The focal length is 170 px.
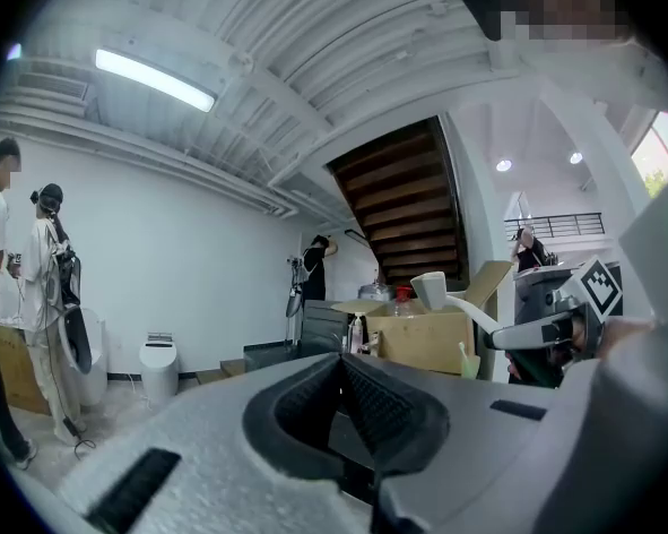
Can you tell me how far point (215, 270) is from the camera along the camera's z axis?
2062 millimetres

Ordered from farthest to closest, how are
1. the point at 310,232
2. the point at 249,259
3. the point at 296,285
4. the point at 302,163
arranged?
the point at 310,232, the point at 249,259, the point at 296,285, the point at 302,163

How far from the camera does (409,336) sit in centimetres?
75.2

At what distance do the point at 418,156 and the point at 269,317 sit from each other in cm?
306.0

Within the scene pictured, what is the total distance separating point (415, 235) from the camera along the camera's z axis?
2378 millimetres

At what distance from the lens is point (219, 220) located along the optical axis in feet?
7.057

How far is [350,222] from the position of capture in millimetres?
3478

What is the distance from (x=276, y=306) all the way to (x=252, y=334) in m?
0.609

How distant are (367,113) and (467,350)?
180.1 cm

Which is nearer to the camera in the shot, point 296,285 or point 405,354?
point 405,354

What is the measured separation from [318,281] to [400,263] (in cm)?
140.8

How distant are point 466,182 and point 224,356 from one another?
11.530 feet

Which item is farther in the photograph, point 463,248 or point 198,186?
point 463,248

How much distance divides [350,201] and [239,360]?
8.982ft

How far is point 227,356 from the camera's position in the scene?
2.026 meters

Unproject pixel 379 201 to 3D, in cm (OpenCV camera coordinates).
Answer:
(57.8, -84.1, 208.3)

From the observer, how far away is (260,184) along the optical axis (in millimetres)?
2439

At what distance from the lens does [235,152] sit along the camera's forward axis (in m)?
1.831

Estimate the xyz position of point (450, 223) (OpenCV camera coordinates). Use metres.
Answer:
(1.485, -0.565, 1.899)

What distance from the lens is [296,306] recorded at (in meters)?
2.151

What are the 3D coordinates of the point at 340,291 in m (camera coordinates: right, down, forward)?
(0.163, 0.590, 4.096)

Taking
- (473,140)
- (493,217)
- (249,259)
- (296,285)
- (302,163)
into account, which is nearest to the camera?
(493,217)
